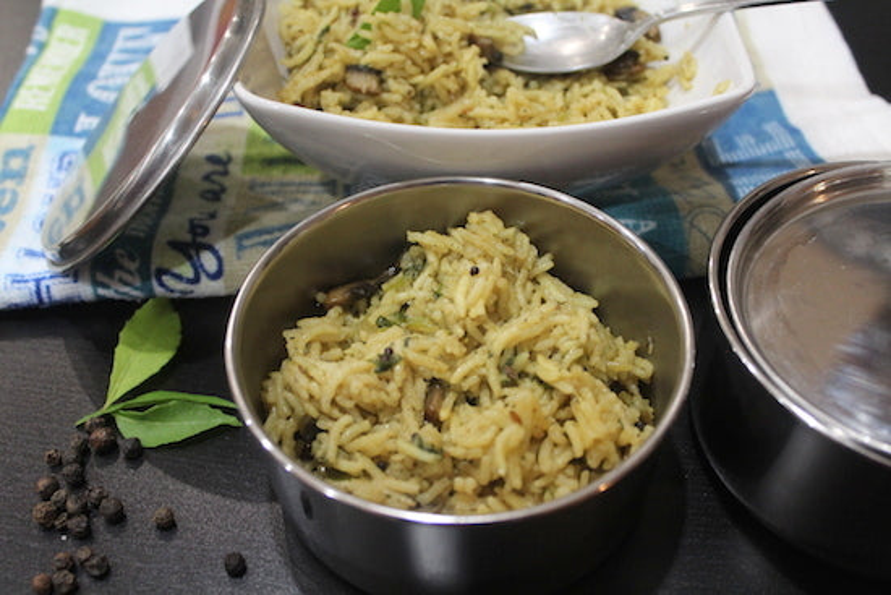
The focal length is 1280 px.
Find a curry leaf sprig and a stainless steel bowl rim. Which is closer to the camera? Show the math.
Curry leaf sprig: at (156, 406), depth ≈ 36.4 cm
Stainless steel bowl rim: at (457, 517), depth ≈ 28.8 cm
Depths: 28.8 < 36.4
Closer: stainless steel bowl rim
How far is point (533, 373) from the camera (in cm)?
33.1
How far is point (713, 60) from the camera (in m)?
0.405
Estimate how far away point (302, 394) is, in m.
0.331
